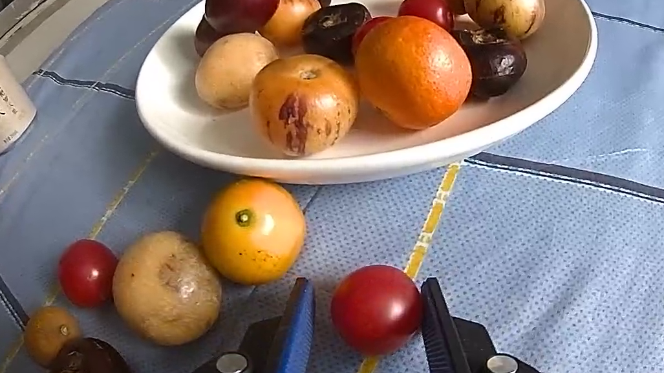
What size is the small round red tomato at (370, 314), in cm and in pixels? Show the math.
Real size: about 2.7 cm
Endpoints: (342, 339), (412, 279)
Size in pixels = sqrt((412 - 342)^2 + (339 - 279)^2) = 92 px
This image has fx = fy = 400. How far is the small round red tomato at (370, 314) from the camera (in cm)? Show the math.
Distance = focal length * real size / size in pixels = 400 * 2.7 / 92 = 11.7 cm
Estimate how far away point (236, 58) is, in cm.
18.3
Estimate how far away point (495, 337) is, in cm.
11.9
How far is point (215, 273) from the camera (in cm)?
13.0
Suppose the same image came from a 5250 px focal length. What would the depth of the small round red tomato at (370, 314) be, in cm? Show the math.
Distance = focal length * real size / size in pixels = 5250 * 2.7 / 92 = 154.1 cm
